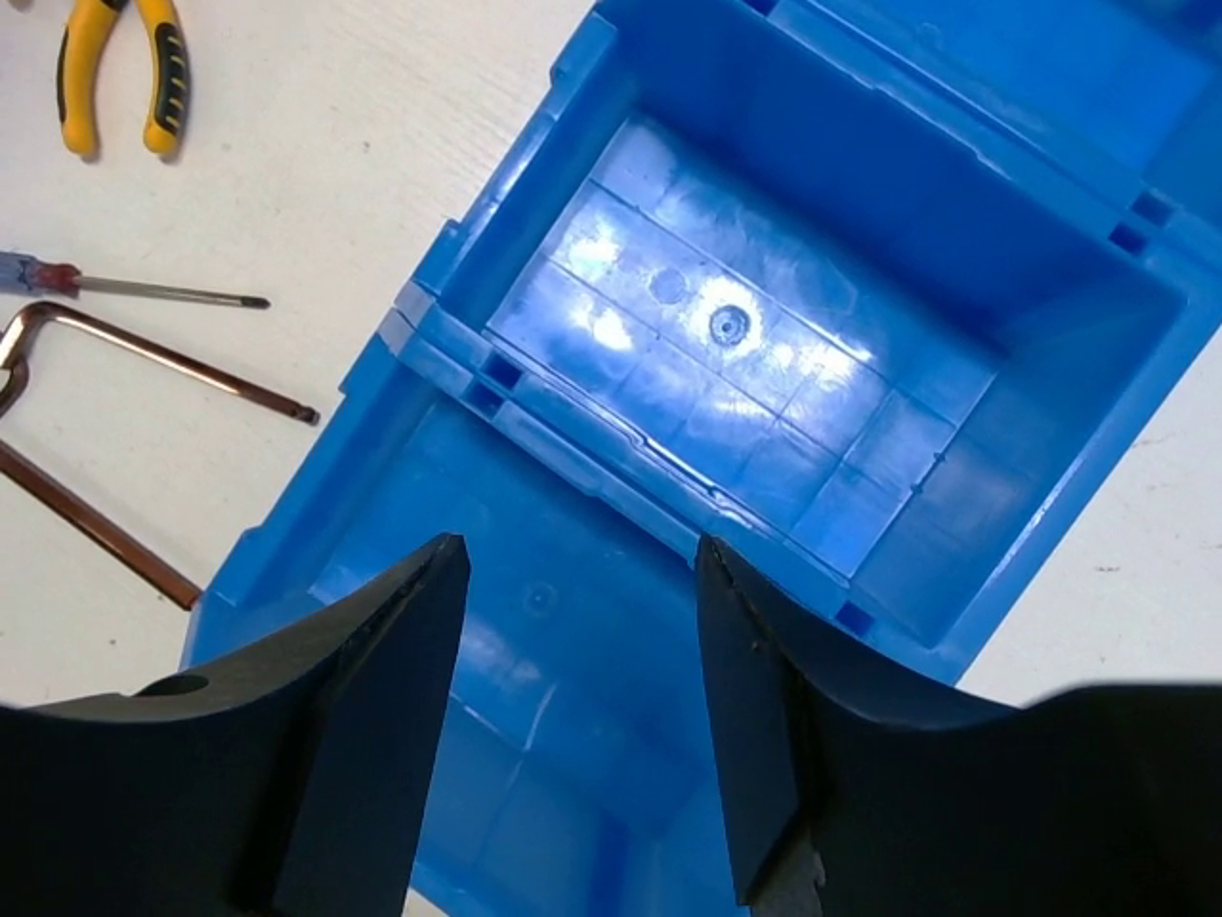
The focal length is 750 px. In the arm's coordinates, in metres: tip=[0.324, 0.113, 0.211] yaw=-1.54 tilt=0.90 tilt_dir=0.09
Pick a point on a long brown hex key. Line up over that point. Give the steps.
Long brown hex key: at (44, 314)
Spot straight below the gripper: (632, 511)
Error right in the picture ≈ -0.289 m
Error up in the picture ≈ 0.093 m
Picture right, in the arm's axes = (cos(yaw), sin(yaw)) = (cos(-1.54), sin(-1.54)) = (0.031, -1.000)
Picture up, in the arm's axes = (-sin(yaw), cos(yaw)) = (1.000, 0.031)
Move = error right · picture right + error up · picture up = -0.289 · (0.031, -1.000) + 0.093 · (1.000, 0.031) = (0.084, 0.292) m
Target = tip + move = (0.324, 0.113) + (0.084, 0.292) = (0.408, 0.405) m
Length of the move = √(0.084² + 0.292²) = 0.304 m
Lined up already (within 0.02 m)? 0.304 ≥ 0.02, so no
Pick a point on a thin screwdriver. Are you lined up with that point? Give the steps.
Thin screwdriver: at (27, 276)
Spot straight below the gripper: (632, 511)
Error right in the picture ≈ -0.294 m
Error up in the picture ≈ 0.110 m
Picture right, in the arm's axes = (cos(yaw), sin(yaw)) = (cos(-1.54), sin(-1.54)) = (0.031, -1.000)
Picture up, in the arm's axes = (-sin(yaw), cos(yaw)) = (1.000, 0.031)
Move = error right · picture right + error up · picture up = -0.294 · (0.031, -1.000) + 0.110 · (1.000, 0.031) = (0.101, 0.297) m
Target = tip + move = (0.324, 0.113) + (0.101, 0.297) = (0.425, 0.410) m
Length of the move = √(0.101² + 0.297²) = 0.314 m
Lined up (within 0.02 m)? 0.314 ≥ 0.02, so no
